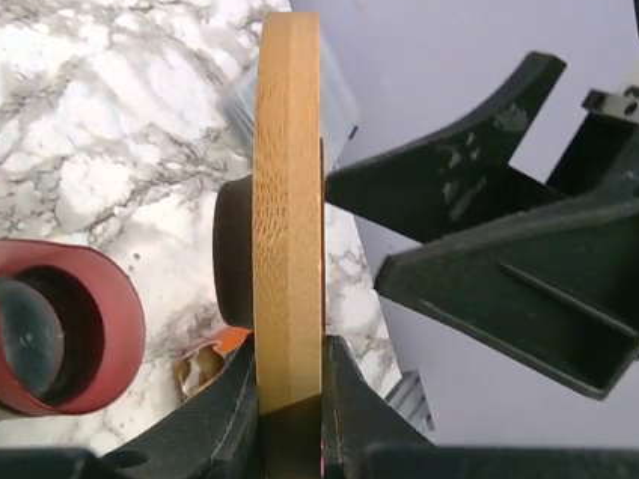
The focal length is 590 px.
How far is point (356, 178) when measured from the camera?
25.8cm

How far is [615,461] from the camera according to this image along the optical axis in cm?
3.2

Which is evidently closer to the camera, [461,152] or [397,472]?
[397,472]

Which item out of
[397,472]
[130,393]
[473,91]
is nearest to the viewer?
[397,472]

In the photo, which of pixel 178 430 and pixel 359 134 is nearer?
pixel 178 430

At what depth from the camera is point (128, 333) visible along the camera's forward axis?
27.7 cm

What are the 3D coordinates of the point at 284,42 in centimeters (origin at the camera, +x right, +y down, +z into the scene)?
(-0.7, -3.8, 11.8)

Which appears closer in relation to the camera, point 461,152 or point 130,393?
point 461,152

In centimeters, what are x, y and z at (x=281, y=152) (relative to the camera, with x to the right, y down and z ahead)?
(-0.7, -1.5, 10.3)

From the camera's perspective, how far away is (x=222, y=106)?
1.916ft

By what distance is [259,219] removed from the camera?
101 mm

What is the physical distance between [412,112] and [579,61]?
197mm

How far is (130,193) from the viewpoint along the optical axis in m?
0.46

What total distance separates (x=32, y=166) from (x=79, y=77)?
0.289ft

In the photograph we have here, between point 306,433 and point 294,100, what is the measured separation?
0.06 meters

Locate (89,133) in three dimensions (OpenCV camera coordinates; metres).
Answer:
(-0.169, -0.078, 0.439)

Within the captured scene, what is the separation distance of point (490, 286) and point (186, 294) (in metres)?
0.35

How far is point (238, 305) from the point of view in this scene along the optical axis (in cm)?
14.3

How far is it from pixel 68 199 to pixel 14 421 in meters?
0.15

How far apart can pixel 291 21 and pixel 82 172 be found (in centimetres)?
34.3

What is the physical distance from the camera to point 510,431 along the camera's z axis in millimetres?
781

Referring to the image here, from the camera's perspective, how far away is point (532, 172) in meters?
0.70

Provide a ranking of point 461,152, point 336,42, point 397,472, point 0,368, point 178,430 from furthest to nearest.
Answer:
point 336,42 > point 461,152 > point 0,368 > point 178,430 > point 397,472
